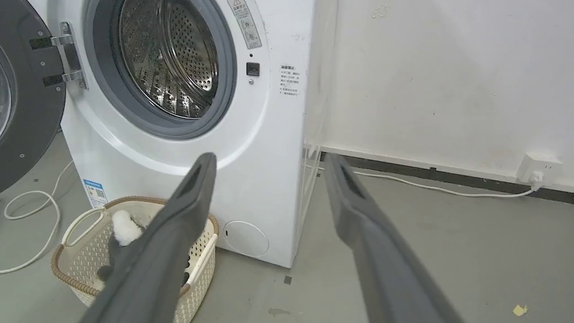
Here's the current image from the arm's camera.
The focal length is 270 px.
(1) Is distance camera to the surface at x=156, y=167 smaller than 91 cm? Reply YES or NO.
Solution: YES.
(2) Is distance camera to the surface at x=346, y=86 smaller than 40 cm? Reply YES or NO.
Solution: NO.
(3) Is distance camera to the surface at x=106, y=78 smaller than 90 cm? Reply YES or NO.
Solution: YES.
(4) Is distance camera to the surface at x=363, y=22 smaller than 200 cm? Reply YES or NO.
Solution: YES.
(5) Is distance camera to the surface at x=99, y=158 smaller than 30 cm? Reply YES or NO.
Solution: NO.
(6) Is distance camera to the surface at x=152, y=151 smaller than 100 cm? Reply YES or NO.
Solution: YES.
